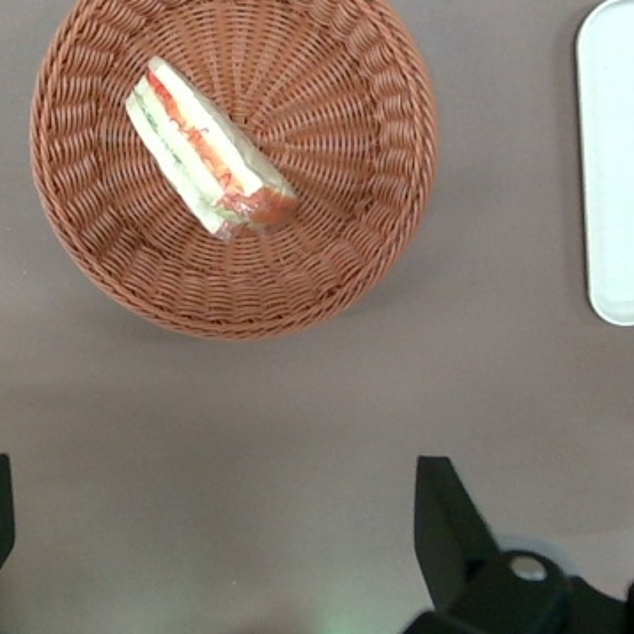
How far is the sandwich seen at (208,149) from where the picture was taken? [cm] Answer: 45.0 centimeters
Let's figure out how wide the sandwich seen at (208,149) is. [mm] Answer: 58 millimeters
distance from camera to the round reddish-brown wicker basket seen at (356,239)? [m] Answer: 0.537 meters
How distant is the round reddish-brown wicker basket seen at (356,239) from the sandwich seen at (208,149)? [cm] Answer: 15.0 centimeters
